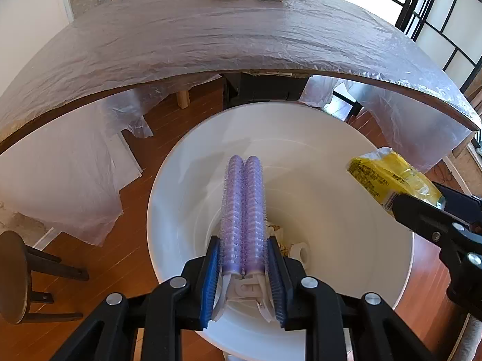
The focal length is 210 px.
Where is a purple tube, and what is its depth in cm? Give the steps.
Position in the image: (254, 198)
Endpoints: (244, 215), (265, 215)
Span in the image = 265 − 244 = 21 px
True span ≈ 1.2 cm
Depth = focal length × true span / span in the image = 210 × 1.2 / 21 = 12.0 cm
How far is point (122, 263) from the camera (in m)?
0.809
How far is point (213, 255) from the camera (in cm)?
9.6
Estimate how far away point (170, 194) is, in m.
0.187
